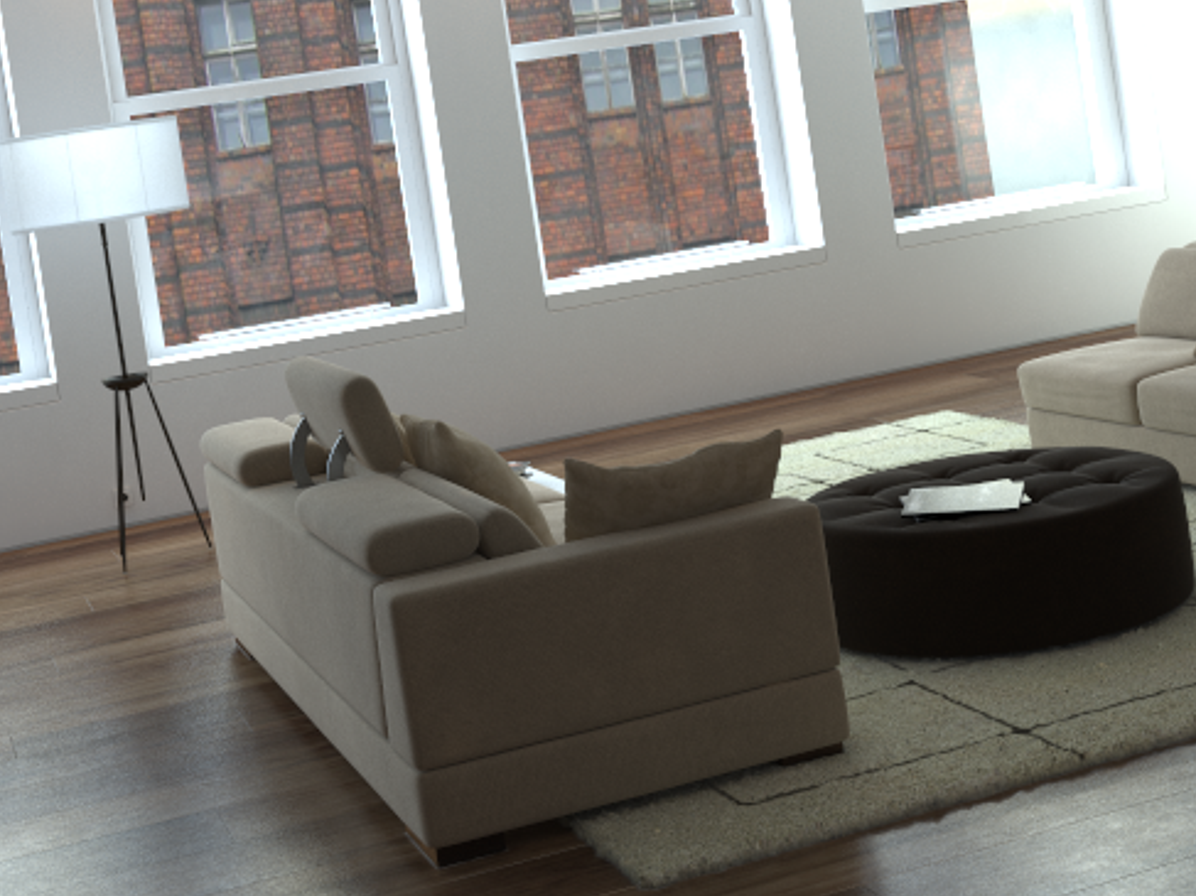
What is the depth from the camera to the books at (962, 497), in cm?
569.2
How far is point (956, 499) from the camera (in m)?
5.701
